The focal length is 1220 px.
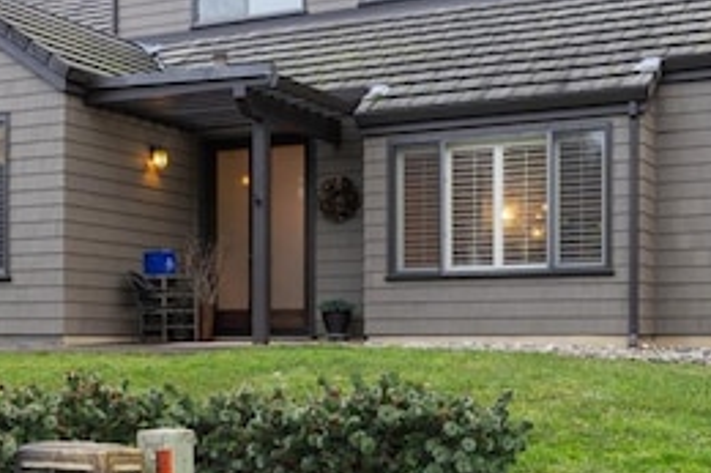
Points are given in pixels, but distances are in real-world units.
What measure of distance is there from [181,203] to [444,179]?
3.17 metres

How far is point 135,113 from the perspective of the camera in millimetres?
12643

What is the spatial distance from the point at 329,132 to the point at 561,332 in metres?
3.23

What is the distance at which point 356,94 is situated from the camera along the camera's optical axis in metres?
12.5

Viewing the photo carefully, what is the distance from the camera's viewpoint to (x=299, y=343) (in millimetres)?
11803

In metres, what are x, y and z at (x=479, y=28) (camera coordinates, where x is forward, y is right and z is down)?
(13.26, 1.29, -2.17)

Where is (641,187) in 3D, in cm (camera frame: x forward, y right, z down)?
(1126, 253, -42)

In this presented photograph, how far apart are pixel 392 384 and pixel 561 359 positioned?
452 centimetres

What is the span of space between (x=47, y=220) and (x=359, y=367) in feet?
14.2

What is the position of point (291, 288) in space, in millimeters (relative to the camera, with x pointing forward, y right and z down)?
(14219, -754, 608)

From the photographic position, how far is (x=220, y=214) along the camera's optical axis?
1395cm

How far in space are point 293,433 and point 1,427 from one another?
4.04ft

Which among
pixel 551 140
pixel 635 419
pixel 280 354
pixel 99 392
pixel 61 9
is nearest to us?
pixel 99 392

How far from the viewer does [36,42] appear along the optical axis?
39.0ft

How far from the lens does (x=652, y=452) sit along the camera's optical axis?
6.27 m

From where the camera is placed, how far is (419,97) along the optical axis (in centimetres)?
1194

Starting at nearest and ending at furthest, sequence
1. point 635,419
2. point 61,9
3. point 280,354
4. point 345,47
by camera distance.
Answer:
point 635,419, point 280,354, point 345,47, point 61,9

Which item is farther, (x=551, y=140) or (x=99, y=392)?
(x=551, y=140)

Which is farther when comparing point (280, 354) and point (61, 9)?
point (61, 9)

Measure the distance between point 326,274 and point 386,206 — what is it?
4.81 ft

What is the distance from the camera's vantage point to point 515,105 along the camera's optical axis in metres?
11.4

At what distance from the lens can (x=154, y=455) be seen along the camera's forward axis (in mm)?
4751
